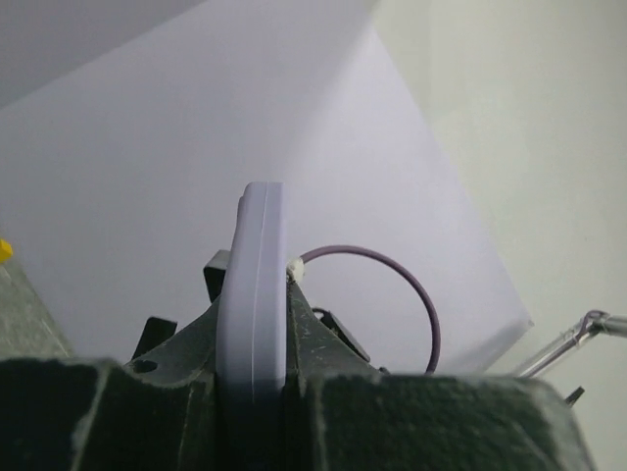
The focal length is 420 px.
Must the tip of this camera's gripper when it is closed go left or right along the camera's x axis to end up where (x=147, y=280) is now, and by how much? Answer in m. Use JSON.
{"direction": "left", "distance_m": 0.304}

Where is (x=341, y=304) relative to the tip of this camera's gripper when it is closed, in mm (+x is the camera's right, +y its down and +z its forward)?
(75, 129, 762)

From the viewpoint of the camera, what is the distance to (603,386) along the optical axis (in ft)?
3.633

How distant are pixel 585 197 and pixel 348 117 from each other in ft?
2.182

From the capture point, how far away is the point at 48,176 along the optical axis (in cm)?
77.3

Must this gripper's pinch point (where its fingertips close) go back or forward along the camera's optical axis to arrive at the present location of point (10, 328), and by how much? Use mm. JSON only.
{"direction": "forward", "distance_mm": 435}

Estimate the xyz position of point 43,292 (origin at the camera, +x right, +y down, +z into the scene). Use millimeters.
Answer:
(-507, 108, 755)

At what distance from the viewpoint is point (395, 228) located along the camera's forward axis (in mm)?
945

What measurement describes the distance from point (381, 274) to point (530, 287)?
0.405 metres

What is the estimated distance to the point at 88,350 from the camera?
29.99 inches

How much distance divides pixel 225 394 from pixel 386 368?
91.1 centimetres

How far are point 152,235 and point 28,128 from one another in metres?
0.313

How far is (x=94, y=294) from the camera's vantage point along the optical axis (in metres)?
0.773

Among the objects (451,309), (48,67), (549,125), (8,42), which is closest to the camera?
(8,42)

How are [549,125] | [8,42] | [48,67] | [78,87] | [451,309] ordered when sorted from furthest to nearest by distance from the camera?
[549,125] → [451,309] → [78,87] → [48,67] → [8,42]

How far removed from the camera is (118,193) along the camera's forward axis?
2.611ft

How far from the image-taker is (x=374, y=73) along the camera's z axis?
94.4 cm

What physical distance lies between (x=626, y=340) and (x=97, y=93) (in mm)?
1378

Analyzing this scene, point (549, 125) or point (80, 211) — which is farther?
point (549, 125)

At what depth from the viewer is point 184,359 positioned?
0.078m

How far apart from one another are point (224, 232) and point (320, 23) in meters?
0.499

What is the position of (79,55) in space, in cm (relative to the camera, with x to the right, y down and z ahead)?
(-44.2, -34.0, 76.6)

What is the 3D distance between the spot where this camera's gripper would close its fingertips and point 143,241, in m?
0.722

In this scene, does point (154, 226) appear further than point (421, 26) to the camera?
No

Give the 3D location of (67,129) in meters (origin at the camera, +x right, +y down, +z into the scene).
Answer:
(-0.479, -0.207, 0.786)

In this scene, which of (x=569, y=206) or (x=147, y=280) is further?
(x=569, y=206)

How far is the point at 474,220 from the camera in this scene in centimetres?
101.3
